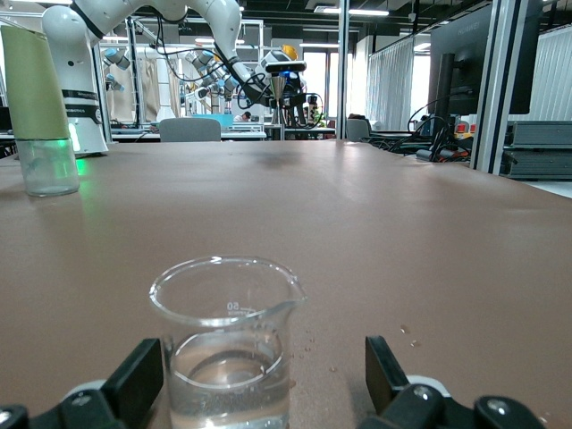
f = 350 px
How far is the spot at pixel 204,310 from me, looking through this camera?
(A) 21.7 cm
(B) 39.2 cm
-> (A) 21.7 cm
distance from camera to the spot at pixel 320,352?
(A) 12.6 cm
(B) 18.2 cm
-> (B) 18.2 cm
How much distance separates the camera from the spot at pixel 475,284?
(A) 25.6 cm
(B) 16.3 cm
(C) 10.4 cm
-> (A) 25.6 cm
